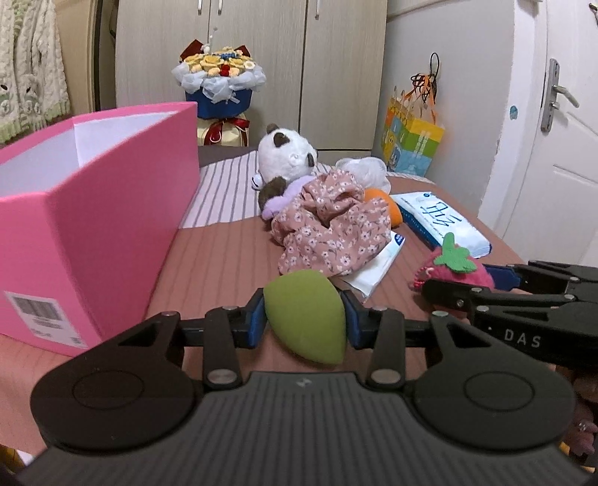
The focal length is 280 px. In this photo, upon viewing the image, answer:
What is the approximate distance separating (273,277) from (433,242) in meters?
0.164

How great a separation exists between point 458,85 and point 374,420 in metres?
0.868

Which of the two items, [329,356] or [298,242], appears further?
[298,242]

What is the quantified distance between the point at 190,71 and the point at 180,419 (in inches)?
31.15

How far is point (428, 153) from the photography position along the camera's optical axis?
0.739 metres

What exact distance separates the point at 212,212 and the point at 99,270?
0.607ft

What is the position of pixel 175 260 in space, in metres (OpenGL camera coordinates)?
(-0.107, -0.025, -0.217)

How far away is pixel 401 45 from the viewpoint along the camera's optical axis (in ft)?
2.907

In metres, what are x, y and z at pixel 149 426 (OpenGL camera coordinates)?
(-0.031, -0.039, -0.039)

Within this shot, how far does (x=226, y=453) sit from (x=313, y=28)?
1133mm

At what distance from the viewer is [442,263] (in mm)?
187

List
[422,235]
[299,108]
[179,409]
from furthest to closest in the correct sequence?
[299,108]
[422,235]
[179,409]

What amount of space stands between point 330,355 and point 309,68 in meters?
1.048

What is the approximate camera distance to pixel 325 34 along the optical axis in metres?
0.866

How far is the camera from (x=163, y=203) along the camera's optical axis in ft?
0.693

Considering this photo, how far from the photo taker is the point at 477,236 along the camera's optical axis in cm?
26.2

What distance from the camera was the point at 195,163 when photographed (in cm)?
32.4

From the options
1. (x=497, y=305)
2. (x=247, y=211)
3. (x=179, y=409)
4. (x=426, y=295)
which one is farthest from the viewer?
(x=247, y=211)

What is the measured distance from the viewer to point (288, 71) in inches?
36.00

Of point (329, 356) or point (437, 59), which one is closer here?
point (329, 356)

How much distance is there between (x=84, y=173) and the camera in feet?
0.306

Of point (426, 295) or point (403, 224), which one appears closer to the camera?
point (426, 295)

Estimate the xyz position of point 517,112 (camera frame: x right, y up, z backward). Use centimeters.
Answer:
(53.5, 29.3, -49.0)
